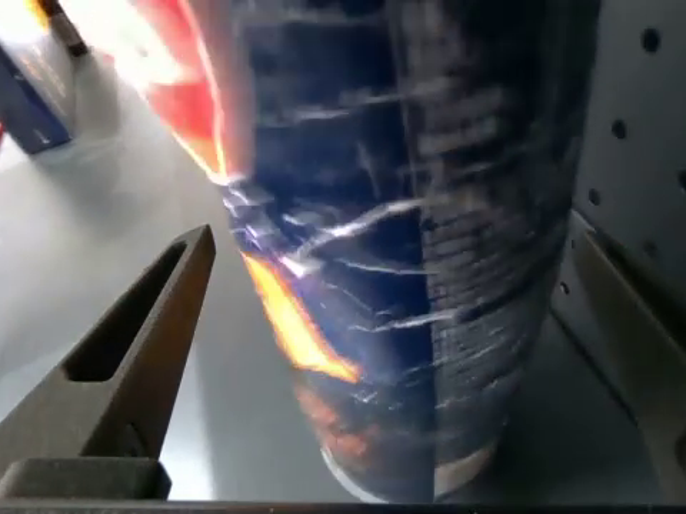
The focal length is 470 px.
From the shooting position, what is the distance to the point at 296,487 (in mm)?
179

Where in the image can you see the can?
(409, 243)

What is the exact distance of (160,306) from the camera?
0.307ft

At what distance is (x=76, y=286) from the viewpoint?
26.7cm

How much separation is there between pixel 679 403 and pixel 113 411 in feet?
0.315

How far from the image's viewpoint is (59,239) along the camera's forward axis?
29.2cm

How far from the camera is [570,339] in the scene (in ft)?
0.637

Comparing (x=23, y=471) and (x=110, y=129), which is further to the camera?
(x=110, y=129)

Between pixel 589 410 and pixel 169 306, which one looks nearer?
pixel 169 306

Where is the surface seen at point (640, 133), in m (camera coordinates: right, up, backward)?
(0.087, 0.036, -0.131)

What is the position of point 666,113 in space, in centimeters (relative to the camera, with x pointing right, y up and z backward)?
(8.7, 3.8, -12.0)

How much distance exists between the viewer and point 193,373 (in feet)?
0.738

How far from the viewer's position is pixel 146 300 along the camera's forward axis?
0.322ft

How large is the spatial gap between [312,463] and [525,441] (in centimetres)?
8.2

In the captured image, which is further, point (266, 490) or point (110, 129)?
point (110, 129)

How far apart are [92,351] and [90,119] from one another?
0.358 meters

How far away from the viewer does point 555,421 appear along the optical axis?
0.175 metres
